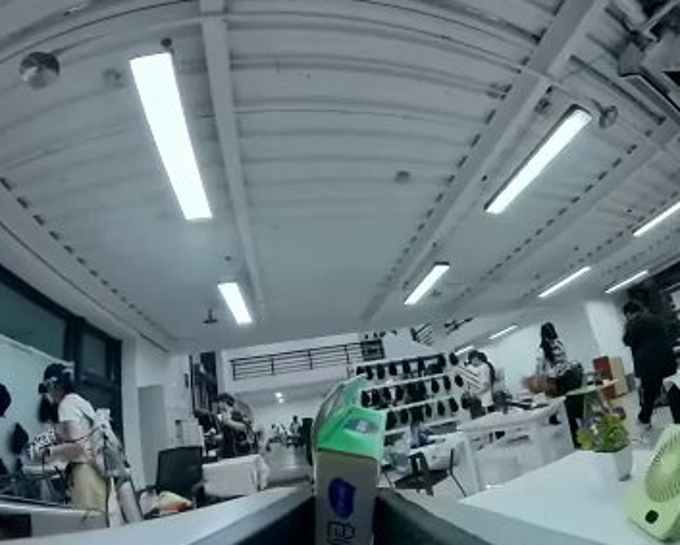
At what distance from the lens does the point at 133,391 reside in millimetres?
3435

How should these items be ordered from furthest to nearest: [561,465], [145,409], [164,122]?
[145,409], [164,122], [561,465]

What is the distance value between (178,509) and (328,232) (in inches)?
118.88

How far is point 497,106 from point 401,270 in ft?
7.84

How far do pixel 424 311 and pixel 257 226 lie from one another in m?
3.13

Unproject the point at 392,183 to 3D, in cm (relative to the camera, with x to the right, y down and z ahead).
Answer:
(46.8, -82.2, 272.4)

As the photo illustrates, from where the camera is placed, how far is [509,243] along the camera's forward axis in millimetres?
3975

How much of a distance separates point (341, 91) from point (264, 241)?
172.4 centimetres

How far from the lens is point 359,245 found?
11.661 feet

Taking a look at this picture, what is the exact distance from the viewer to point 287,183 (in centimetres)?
250.4

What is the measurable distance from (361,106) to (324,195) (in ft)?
2.93

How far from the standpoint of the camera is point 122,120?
1.61m

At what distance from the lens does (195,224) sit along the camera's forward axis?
266.7 cm

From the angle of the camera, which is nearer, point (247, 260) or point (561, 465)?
point (561, 465)

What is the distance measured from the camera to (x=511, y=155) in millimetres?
2490

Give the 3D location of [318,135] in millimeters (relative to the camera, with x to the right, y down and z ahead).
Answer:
(-152, -1004, 2148)

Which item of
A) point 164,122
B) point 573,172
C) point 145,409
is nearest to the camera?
point 164,122

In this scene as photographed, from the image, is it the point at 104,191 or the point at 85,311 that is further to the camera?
the point at 85,311

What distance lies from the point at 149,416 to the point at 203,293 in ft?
6.26

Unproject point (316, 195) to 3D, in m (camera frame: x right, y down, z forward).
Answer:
(-0.206, -0.698, 2.698)

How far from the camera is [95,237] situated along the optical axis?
7.840ft

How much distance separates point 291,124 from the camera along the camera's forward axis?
2.02 m
